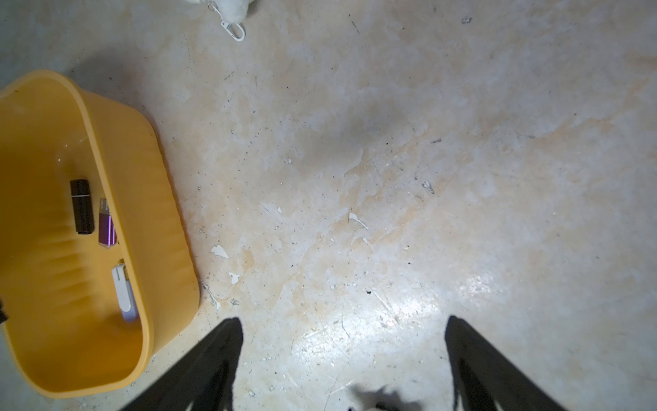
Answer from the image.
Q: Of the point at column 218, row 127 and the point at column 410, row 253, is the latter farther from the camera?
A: no
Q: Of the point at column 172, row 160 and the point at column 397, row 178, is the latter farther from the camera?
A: no
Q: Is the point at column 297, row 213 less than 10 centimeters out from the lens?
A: no
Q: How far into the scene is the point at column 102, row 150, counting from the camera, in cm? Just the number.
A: 17.6
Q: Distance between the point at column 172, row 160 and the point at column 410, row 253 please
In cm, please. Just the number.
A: 24.8
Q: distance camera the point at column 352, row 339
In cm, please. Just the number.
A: 21.0
